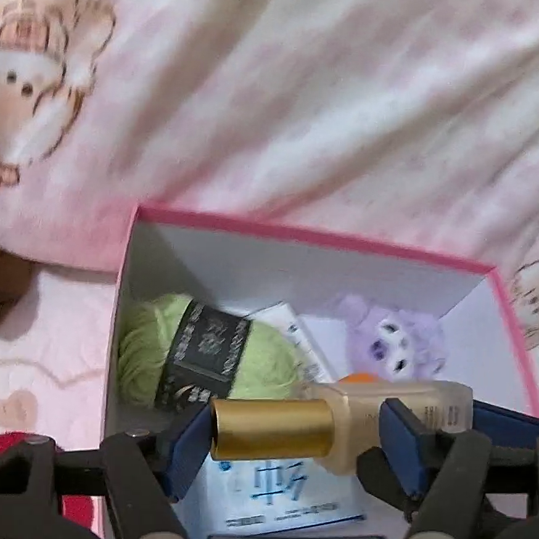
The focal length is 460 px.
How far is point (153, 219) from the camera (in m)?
0.28
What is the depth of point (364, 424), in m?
0.16
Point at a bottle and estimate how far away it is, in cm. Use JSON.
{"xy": [332, 425], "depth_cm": 16.4}
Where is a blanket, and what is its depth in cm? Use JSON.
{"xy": [448, 88], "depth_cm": 27.8}
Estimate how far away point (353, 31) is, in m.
0.25
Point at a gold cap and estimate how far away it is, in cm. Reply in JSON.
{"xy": [287, 428], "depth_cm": 15.7}
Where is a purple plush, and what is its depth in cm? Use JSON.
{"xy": [390, 344], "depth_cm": 36.2}
